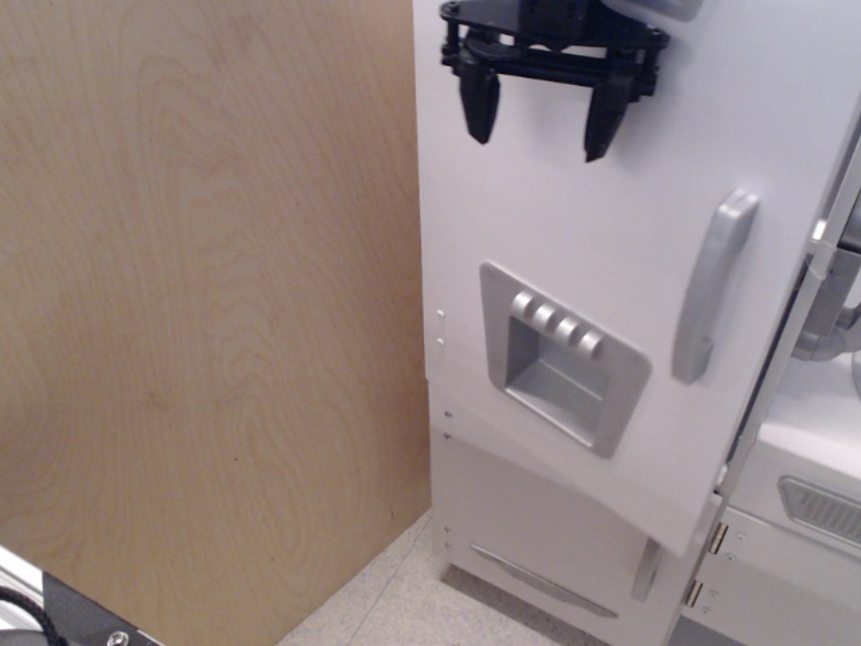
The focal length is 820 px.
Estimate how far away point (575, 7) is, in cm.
34.6
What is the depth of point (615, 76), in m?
0.369
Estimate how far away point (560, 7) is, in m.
0.348
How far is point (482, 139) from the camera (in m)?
0.416
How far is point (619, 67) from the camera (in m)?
0.370
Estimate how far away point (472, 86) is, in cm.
38.9
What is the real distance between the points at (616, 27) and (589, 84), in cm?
2.8
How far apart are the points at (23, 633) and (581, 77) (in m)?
0.317
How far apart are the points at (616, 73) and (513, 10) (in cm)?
5.5
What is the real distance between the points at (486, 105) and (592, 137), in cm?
5.4
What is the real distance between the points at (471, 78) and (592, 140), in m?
0.066
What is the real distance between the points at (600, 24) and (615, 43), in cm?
1.5
